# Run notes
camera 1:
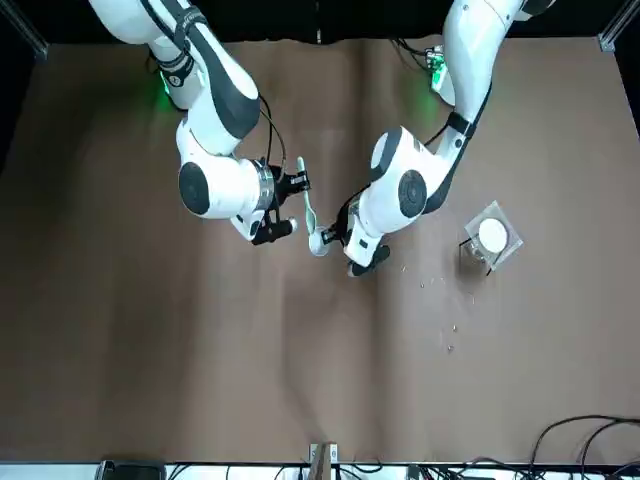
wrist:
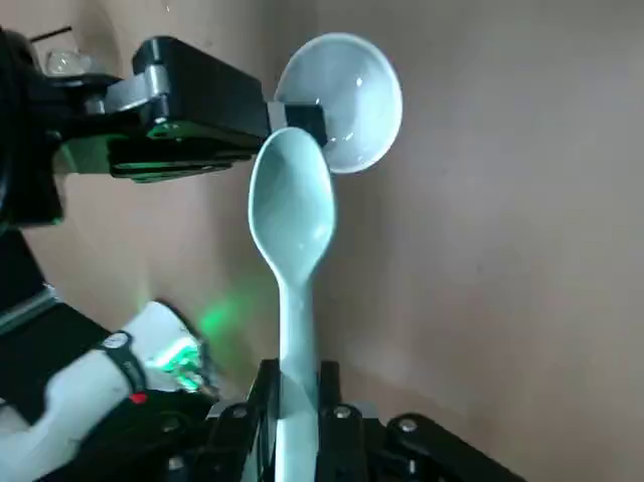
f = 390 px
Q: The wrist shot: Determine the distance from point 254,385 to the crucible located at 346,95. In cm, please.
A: 22.6
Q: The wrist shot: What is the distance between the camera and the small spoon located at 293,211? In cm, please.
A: 14.9
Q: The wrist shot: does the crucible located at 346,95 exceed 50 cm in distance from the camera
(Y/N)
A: N.
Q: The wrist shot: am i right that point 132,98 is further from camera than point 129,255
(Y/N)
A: N.
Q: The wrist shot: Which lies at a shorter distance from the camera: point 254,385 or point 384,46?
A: point 254,385
